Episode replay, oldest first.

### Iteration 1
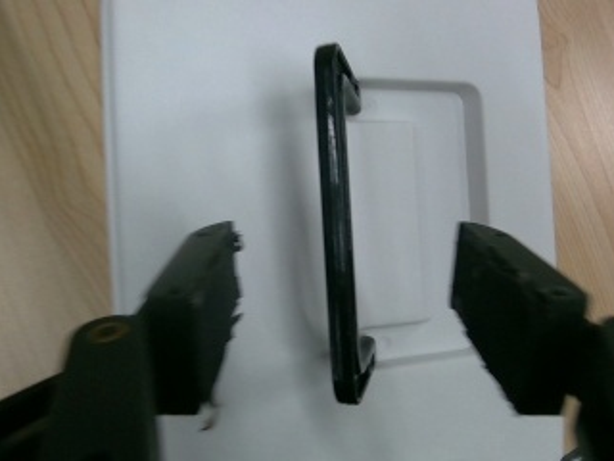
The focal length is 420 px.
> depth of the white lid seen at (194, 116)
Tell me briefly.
The camera is 14.6 centimetres from the white lid seen at (194, 116).

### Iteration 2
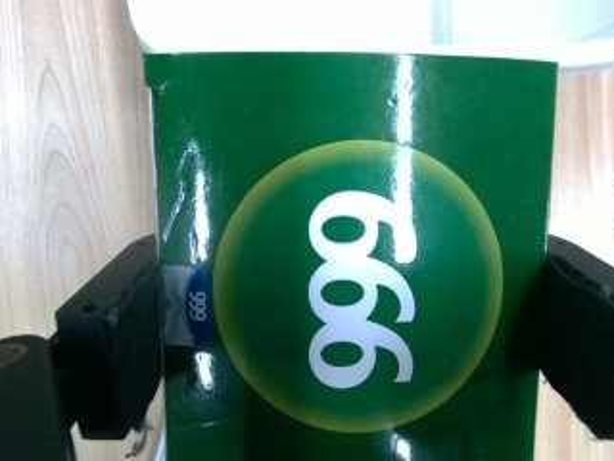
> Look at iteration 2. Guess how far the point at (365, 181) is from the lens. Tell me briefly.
Depth: 7.6 centimetres.
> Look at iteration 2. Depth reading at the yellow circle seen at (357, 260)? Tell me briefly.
It's 7.8 centimetres away.

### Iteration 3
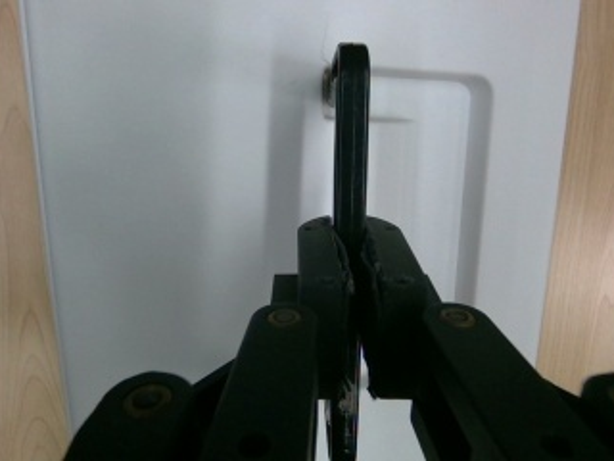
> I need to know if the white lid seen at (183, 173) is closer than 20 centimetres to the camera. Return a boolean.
false
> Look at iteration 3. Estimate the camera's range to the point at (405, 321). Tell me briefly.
Roughly 7.8 centimetres.
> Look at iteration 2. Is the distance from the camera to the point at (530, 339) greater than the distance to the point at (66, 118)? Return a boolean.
false
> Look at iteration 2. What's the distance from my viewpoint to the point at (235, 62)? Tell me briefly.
It's 7.3 centimetres away.
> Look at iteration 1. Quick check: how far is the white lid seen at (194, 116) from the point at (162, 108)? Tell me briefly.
I get 1.1 centimetres.
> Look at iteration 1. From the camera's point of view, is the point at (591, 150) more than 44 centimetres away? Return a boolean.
false
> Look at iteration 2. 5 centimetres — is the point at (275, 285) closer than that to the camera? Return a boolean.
false
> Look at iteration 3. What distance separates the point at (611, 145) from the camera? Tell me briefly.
33.0 centimetres or so.
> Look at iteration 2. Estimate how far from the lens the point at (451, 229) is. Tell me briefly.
Around 7.8 centimetres.
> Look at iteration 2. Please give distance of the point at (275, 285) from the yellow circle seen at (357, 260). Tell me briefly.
Best guess: 1.6 centimetres.
